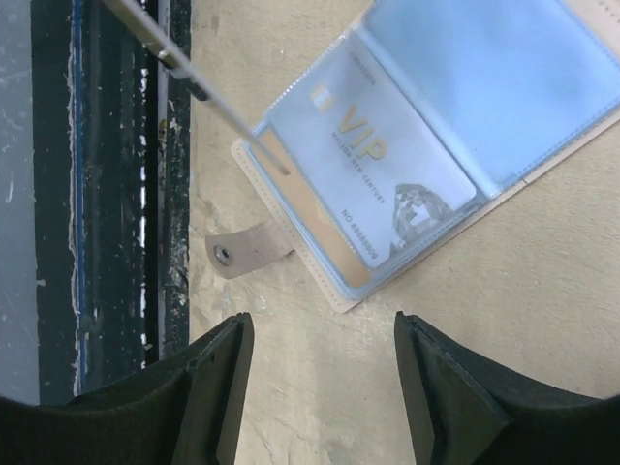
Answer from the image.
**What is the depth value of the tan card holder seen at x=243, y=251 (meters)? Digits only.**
0.201

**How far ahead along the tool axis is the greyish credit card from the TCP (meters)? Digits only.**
0.063

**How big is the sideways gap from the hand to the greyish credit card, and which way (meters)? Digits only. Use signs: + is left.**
-0.027

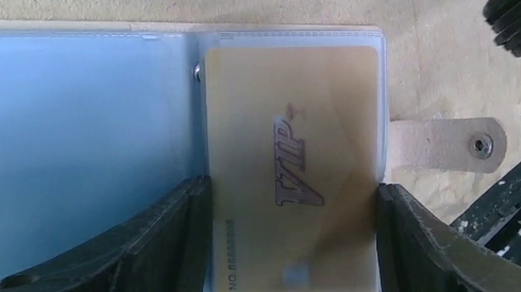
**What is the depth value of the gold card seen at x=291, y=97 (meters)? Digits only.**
0.142

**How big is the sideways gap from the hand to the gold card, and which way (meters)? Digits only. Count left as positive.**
0.001

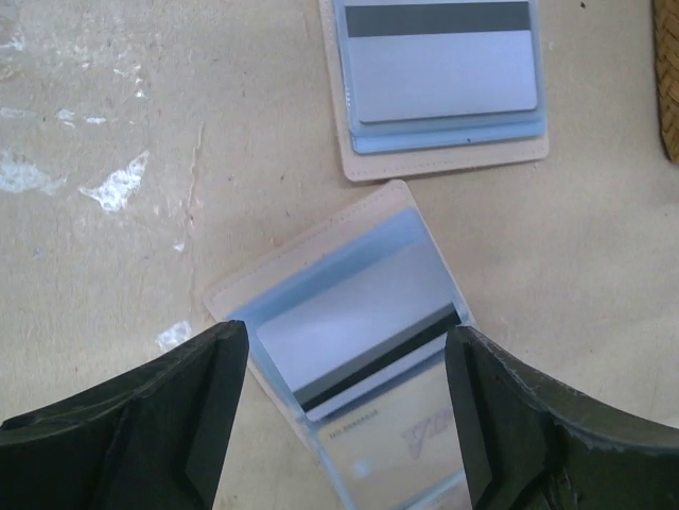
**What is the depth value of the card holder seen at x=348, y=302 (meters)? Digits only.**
0.208

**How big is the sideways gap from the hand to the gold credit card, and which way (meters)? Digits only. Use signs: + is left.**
-0.018

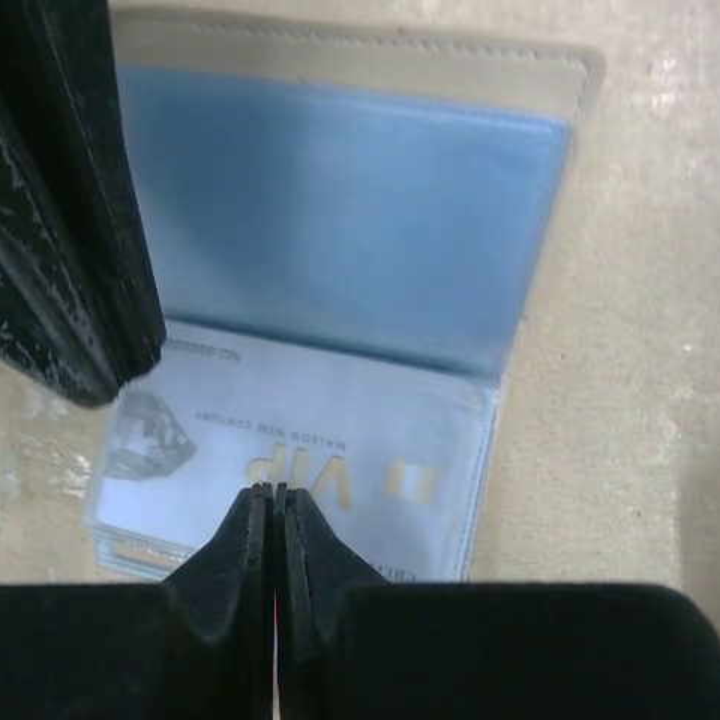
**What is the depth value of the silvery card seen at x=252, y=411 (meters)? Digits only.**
0.163

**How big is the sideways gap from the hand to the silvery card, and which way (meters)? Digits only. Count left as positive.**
0.005

